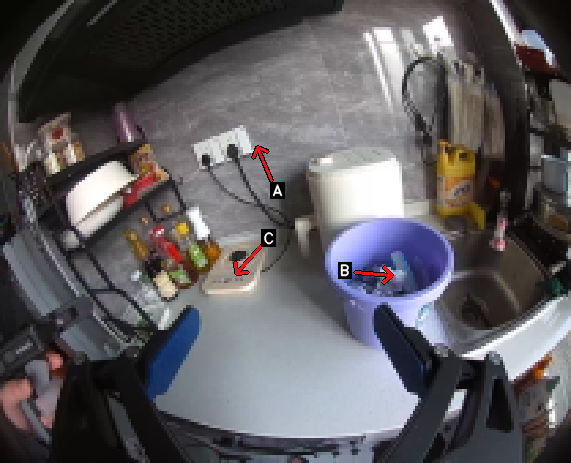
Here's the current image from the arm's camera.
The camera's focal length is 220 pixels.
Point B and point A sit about 19.3 in from each other.
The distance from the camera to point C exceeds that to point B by 12.1 in.
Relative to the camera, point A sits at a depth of 22.9 in.
